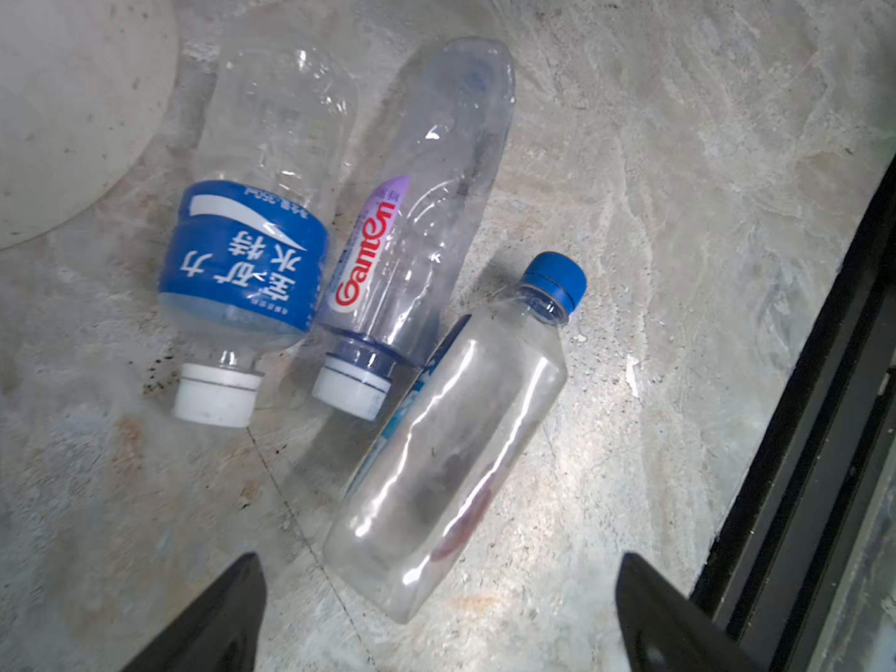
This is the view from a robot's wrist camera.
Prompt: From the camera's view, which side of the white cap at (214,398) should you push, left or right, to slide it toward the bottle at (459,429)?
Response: left

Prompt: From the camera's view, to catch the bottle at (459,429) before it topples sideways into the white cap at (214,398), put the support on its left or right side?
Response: left

